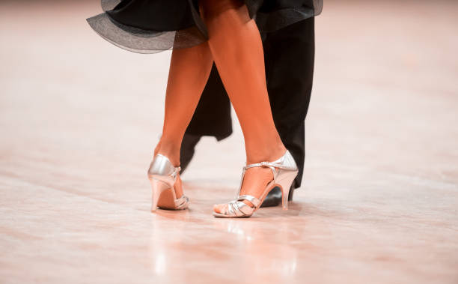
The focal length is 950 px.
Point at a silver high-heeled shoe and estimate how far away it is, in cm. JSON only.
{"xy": [279, 180], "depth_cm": 226.1}
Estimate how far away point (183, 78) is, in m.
2.225
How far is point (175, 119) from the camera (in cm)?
224.6
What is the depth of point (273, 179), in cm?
225.1
